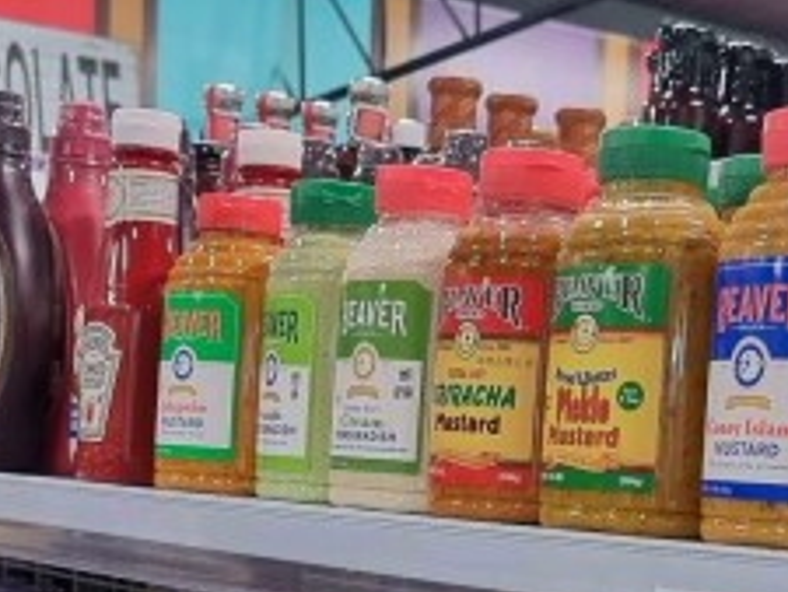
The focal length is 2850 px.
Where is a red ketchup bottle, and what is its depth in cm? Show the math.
Pixel: (127, 306)
Opposite edges: (103, 481), (152, 113)
Span in pixels = sqrt((152 - 103)^2 + (481 - 113)^2) = 371 px
Physical span: about 18.3 cm
Distance = focal length * physical span / span in pixels = 2850 * 18.3 / 371 = 140.6 cm
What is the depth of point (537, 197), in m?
1.16
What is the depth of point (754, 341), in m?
1.01
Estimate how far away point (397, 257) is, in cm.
119.4
